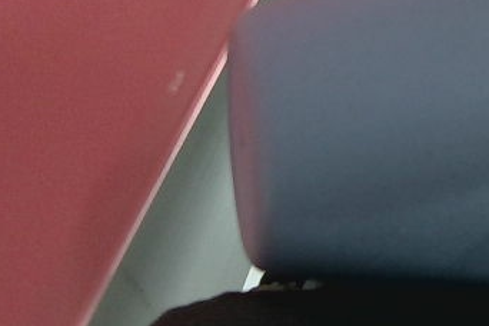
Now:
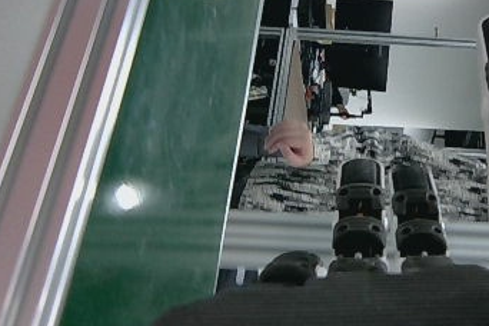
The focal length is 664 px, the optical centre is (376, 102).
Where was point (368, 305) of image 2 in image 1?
on the gripper
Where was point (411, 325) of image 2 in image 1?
on the gripper
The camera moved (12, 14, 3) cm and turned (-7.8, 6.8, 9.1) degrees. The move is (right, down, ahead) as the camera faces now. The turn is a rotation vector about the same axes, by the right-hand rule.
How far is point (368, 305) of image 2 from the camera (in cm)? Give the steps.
In image 1: it moves with the camera, so can't triangulate
Estimated depth ≈ 10.5 cm
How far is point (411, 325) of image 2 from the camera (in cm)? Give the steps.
In image 1: it moves with the camera, so can't triangulate
Estimated depth ≈ 9.9 cm
